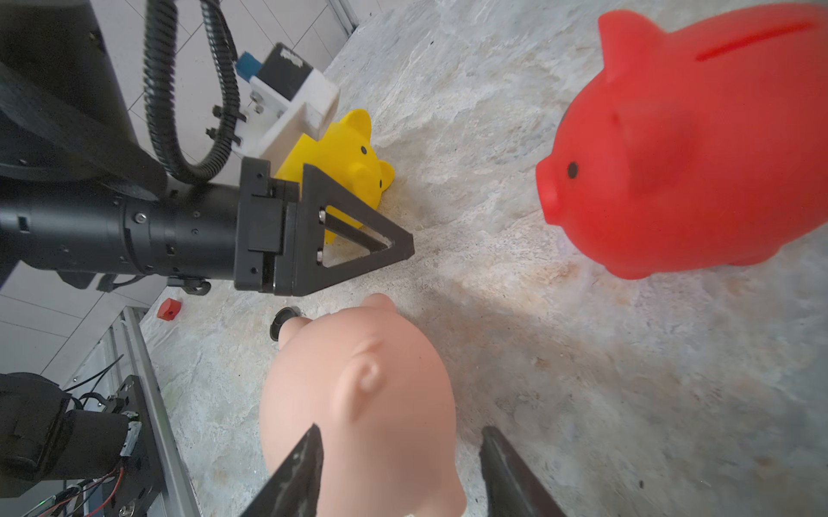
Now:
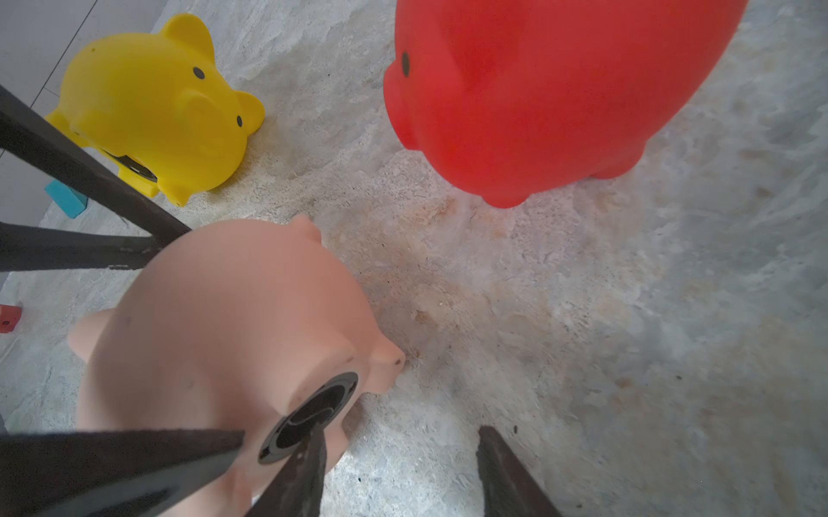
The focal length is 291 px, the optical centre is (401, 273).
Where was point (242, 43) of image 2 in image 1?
[378, 119]
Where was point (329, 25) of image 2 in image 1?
[456, 110]
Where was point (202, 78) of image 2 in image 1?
[365, 153]
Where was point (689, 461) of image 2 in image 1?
out of view
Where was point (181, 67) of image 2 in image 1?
[354, 147]
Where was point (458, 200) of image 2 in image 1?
[580, 266]
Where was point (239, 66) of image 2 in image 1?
[375, 136]
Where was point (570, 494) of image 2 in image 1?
out of view
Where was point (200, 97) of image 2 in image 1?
[363, 168]
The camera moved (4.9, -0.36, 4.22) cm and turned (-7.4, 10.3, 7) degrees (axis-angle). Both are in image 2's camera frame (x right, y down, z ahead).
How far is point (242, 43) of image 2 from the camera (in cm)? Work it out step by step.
In image 1: (378, 119)
Lens distortion: small, but non-square pixels can throw off triangulation
Depth ≈ 33.7 cm
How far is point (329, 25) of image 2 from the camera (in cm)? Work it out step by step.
In image 1: (456, 110)
Lens distortion: small, but non-square pixels can throw off triangulation
Depth ≈ 28.0 cm
